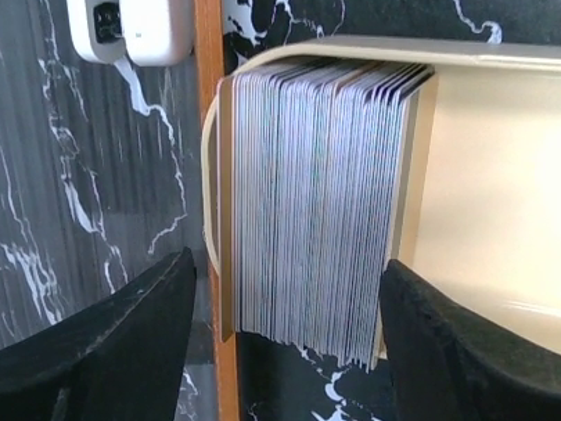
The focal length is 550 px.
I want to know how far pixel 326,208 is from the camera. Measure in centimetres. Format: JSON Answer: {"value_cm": 15.3}
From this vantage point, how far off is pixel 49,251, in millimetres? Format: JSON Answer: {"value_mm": 286}
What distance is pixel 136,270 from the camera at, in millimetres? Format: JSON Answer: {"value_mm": 270}
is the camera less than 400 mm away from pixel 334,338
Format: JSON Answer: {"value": true}
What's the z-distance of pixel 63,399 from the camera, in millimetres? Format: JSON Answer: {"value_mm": 66}
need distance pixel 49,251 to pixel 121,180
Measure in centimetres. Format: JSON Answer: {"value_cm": 6.8}
